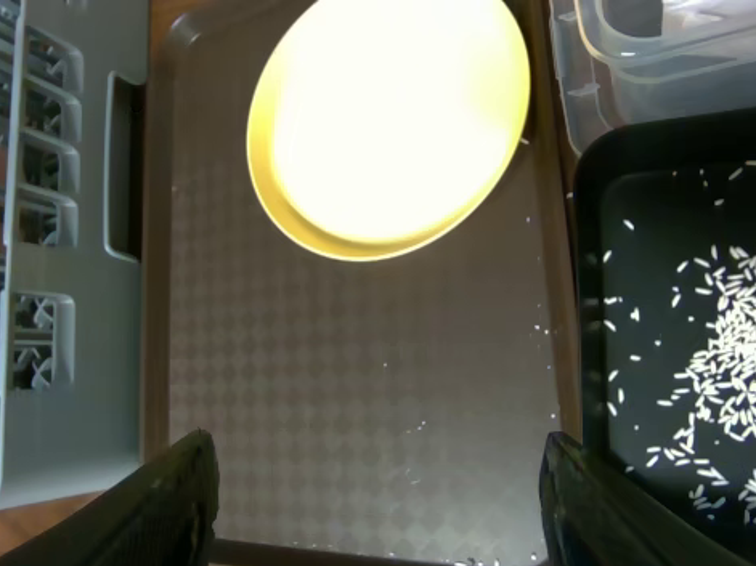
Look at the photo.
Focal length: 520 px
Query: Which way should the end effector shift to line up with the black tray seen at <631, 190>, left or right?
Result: right
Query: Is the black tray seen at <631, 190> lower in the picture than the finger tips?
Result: no
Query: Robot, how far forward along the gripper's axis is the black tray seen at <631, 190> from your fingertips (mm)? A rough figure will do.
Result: 188 millimeters
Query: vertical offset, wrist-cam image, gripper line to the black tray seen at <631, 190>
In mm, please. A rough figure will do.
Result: up 7 millimeters
